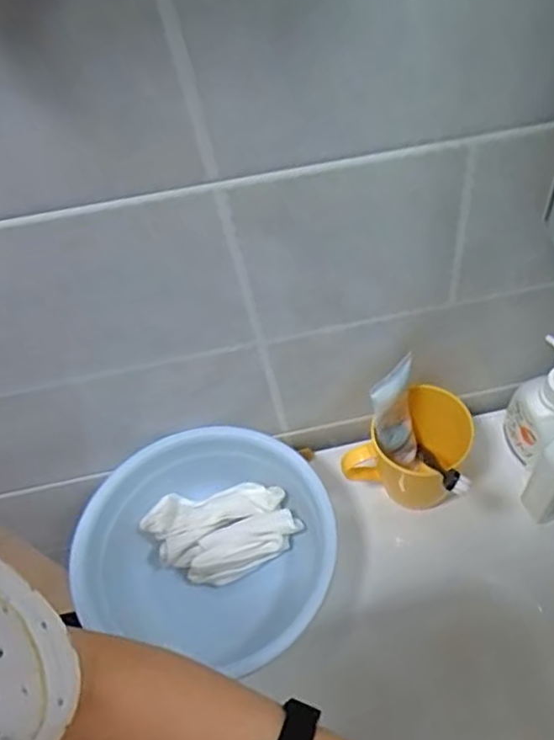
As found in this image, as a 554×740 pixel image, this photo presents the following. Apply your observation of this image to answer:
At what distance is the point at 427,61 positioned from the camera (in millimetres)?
344

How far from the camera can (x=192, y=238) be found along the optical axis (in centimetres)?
42.0

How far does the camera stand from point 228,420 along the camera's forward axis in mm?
601

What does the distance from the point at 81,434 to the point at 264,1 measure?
0.381m

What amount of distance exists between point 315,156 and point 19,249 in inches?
6.96

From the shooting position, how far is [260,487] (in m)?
0.608

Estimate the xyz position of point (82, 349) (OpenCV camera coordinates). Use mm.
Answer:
(-130, -10, 488)

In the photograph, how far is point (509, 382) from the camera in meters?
0.617

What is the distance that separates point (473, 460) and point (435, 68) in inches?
14.61

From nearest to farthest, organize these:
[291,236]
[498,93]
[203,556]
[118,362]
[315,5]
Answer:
1. [315,5]
2. [498,93]
3. [291,236]
4. [118,362]
5. [203,556]

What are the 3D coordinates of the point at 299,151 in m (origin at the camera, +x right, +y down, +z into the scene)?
(0.016, -0.117, 0.377)

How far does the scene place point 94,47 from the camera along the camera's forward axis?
1.066 ft

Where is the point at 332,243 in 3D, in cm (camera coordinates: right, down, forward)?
(4.0, -7.9, 43.9)

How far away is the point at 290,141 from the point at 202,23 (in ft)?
0.243

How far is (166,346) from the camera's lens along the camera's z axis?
1.643ft

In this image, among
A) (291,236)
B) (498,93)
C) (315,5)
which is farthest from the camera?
(291,236)

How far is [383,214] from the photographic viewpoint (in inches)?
16.69

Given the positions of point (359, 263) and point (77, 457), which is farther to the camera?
point (77, 457)

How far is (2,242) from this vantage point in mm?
406

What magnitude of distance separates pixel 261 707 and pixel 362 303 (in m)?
0.285

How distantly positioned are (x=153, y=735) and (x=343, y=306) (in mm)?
306

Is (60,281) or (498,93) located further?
(60,281)

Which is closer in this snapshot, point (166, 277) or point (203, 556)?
point (166, 277)
